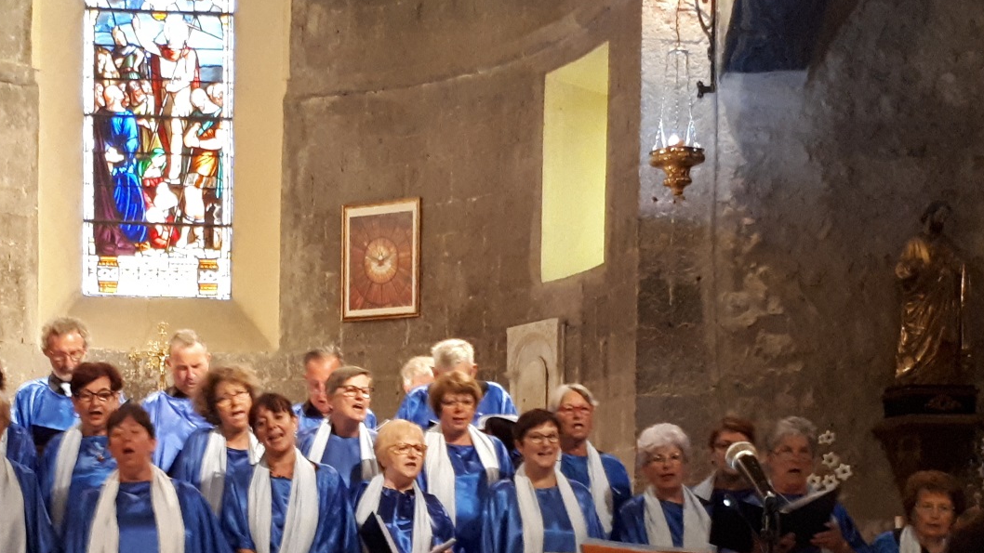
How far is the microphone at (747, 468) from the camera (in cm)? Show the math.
Opposite edges: (735, 442), (762, 503)
Actual span parallel to the image plane ≈ 13.2 cm
Apparent span = √((762 - 735)² + (503 - 442)²) = 67 px
Focal length ≈ 1800 px
Distance from the camera = focal length · actual span / apparent span = 1800 · 13.2 / 67 = 354.6 cm
